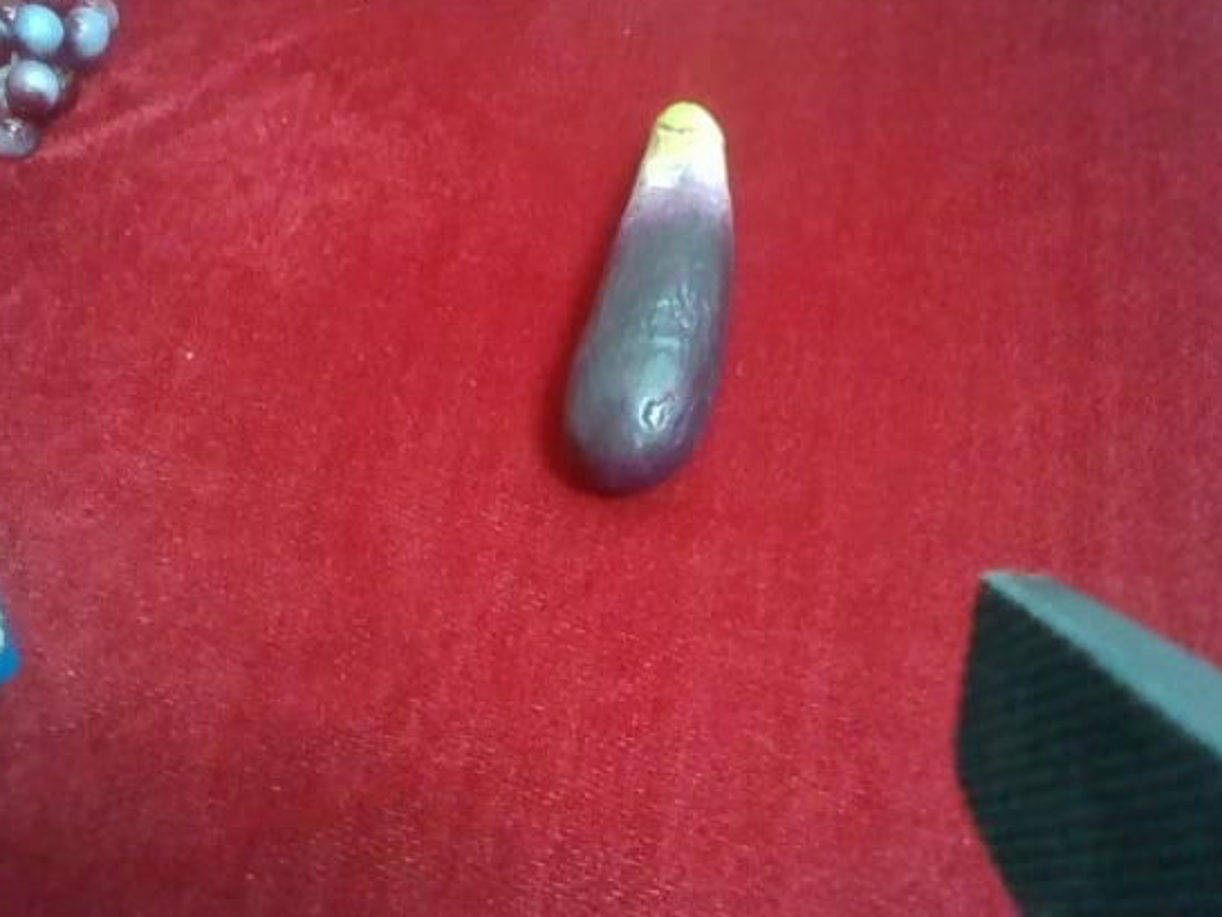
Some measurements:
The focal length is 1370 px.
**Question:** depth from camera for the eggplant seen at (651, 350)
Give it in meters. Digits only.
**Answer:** 0.395

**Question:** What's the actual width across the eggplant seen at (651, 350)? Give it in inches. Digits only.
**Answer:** 1.6

